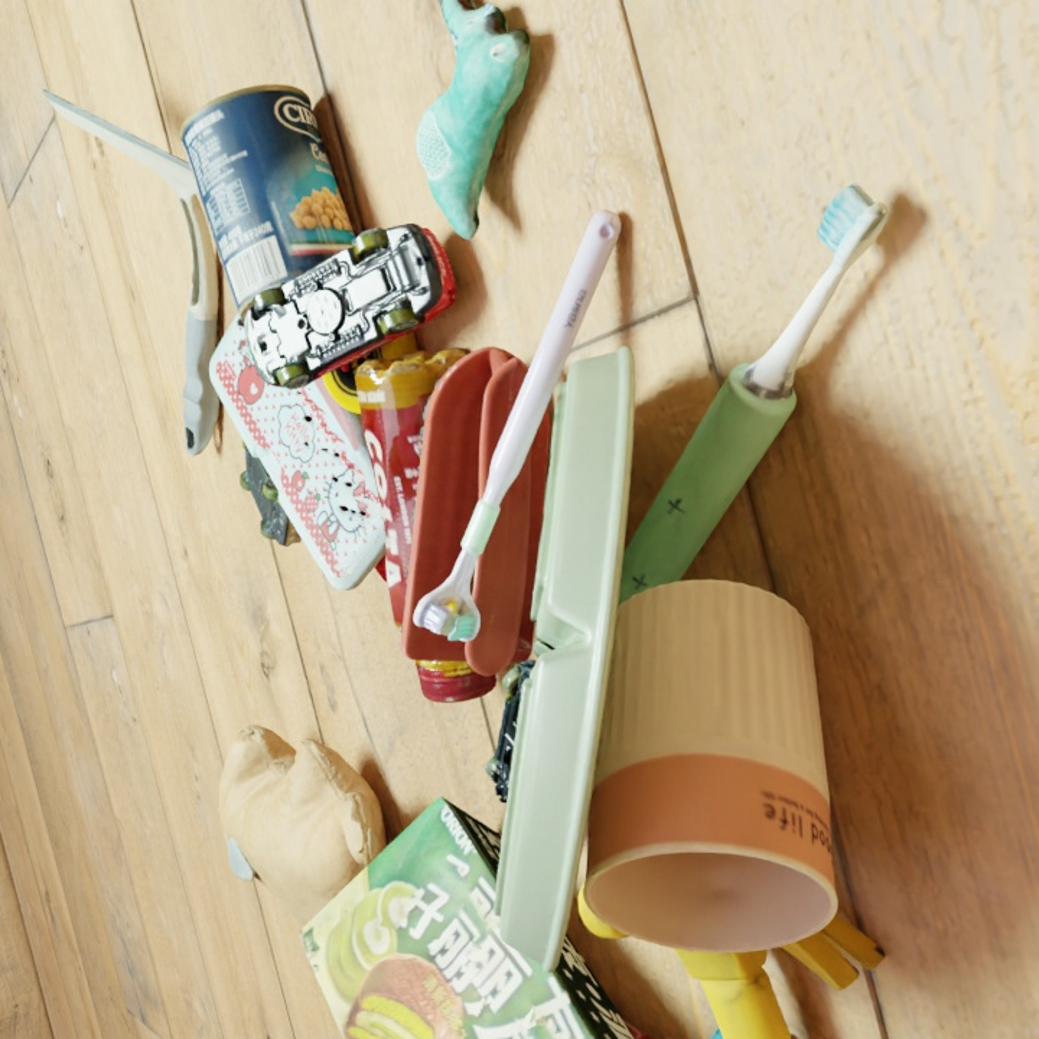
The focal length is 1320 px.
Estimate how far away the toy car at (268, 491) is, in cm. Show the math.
Opposite edges: (244, 448), (286, 546)
Real span across the view ≈ 7.0 cm
Span in the image = √((286 − 244)² + (546 − 448)²) = 107 px
Depth = focal length × real span ÷ span in the image = 1320 × 7.0 ÷ 107 = 86.4 cm
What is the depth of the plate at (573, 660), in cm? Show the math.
Opposite edges: (608, 353), (529, 963)
Real span across the view ≈ 23.0 cm
Span in the image = √((608 − 529)² + (963 − 353)²) = 615 px
Depth = focal length × real span ÷ span in the image = 1320 × 23.0 ÷ 615 = 49.4 cm
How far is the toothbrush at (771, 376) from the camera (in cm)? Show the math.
Opposite edges: (875, 200), (640, 593)
Real span across the view ≈ 17.0 cm
Span in the image = √((875 − 640)² + (593 − 200)²) = 458 px
Depth = focal length × real span ÷ span in the image = 1320 × 17.0 ÷ 458 = 49.0 cm
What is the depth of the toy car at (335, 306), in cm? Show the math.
Opposite edges: (251, 356), (445, 251)
Real span across the view ≈ 11.0 cm
Span in the image = √((445 − 251)² + (356 − 251)²) = 221 px
Depth = focal length × real span ÷ span in the image = 1320 × 11.0 ÷ 221 = 65.7 cm
